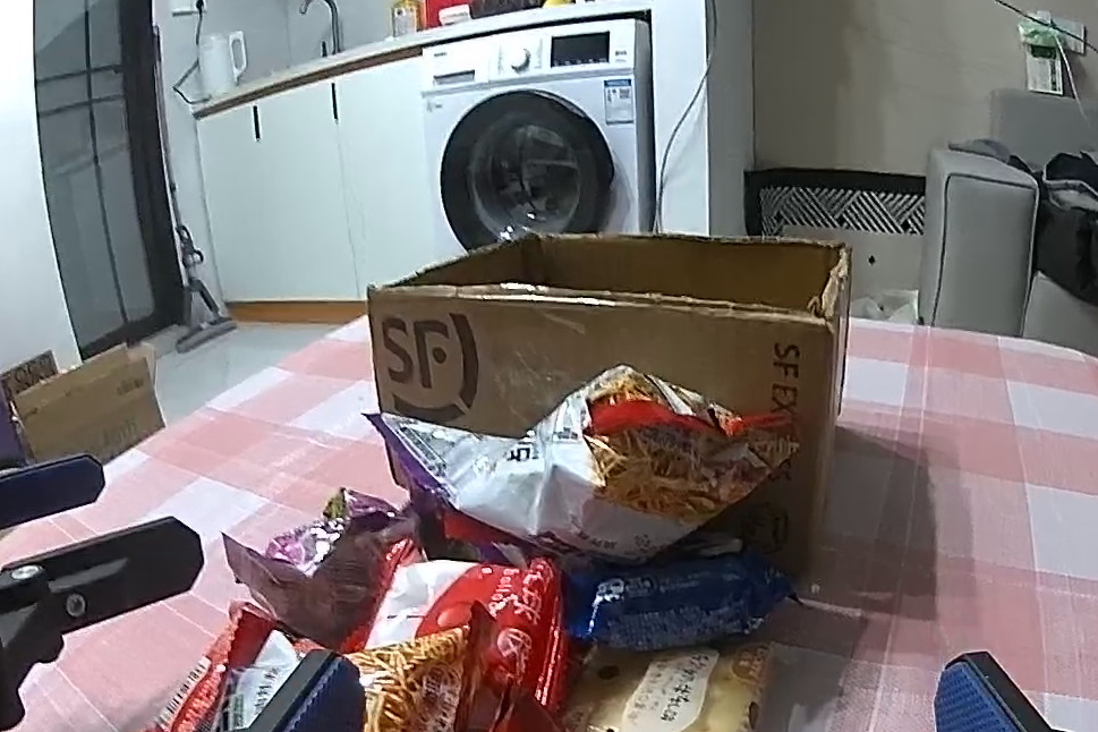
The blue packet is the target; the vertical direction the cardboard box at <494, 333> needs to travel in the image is down.
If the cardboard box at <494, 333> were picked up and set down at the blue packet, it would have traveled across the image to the right.
